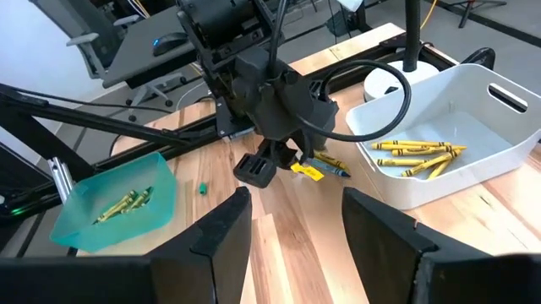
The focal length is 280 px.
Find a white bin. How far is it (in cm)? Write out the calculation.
Position in the image: (457, 114)
Edges: (432, 77), (473, 184)
Apparent size = sqrt((473 - 432)**2 + (184 - 77)**2) = 115 px
Real size ~ 15.5 cm
Depth = focal length * real size / apparent size = 280 * 15.5 / 115 = 37.7 cm
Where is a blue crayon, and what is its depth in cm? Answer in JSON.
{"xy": [333, 170], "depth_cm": 41.4}
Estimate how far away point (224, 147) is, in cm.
54.9
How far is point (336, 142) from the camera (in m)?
0.462
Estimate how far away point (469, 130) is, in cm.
38.7
